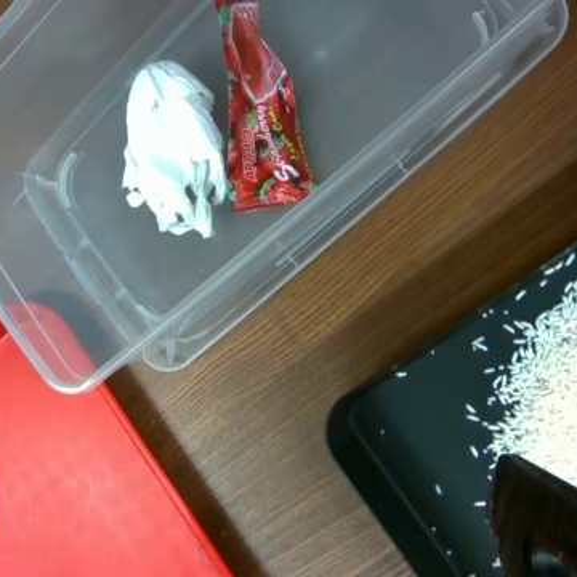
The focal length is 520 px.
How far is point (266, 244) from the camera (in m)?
0.229
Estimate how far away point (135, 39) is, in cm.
34.7
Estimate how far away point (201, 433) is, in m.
0.346
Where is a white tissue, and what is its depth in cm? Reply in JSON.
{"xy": [173, 138], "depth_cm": 31.8}
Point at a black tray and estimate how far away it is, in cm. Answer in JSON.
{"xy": [401, 431], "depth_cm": 30.5}
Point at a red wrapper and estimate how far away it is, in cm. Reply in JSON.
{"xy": [270, 173], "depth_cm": 31.1}
